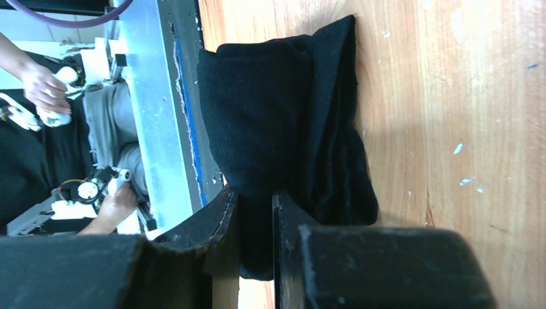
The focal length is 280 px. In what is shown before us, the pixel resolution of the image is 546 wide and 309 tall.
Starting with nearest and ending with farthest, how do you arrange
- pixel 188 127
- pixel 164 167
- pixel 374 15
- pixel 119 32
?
pixel 374 15
pixel 188 127
pixel 164 167
pixel 119 32

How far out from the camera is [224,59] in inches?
4.32

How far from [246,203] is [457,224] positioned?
75mm

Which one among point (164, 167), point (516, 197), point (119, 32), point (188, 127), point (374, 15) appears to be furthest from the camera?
point (119, 32)

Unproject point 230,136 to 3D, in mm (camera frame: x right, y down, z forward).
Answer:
(-16, -7, 112)

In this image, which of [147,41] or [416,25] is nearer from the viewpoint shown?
[416,25]

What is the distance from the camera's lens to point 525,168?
0.249ft

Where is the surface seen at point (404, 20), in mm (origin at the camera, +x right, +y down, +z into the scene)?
(47, -47, 97)

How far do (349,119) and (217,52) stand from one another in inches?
2.46

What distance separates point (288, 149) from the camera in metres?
0.12

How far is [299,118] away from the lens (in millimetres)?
121

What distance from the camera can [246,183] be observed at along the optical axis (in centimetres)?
11.4

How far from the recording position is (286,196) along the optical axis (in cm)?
11.3

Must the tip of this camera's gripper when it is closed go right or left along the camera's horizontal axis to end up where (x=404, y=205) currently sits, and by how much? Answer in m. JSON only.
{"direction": "right", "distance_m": 0.059}

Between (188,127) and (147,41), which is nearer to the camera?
(188,127)

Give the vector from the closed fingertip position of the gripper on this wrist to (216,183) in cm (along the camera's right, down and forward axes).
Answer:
(-5.2, 1.4, 14.4)

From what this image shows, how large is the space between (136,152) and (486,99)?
944 millimetres

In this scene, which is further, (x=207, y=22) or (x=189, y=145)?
(x=189, y=145)

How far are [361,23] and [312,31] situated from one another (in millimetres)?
30

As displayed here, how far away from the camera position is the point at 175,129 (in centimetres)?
38.3

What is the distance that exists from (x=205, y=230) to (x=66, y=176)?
1158 millimetres

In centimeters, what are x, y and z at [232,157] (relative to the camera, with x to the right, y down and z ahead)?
(-1.5, 0.2, 11.4)

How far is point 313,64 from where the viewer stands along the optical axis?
0.12 m

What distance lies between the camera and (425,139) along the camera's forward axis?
0.321 ft

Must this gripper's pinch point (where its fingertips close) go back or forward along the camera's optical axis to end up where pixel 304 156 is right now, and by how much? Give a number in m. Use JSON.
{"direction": "back", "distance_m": 0.027}

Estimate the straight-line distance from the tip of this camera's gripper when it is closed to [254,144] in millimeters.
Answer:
43

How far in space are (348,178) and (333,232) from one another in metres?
0.09
